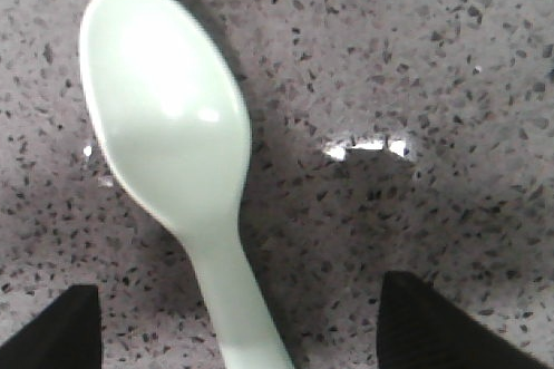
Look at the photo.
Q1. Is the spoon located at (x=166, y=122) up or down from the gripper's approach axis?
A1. up

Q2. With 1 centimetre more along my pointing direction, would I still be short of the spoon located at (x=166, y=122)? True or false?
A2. true

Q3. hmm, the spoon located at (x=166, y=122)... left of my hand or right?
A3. left

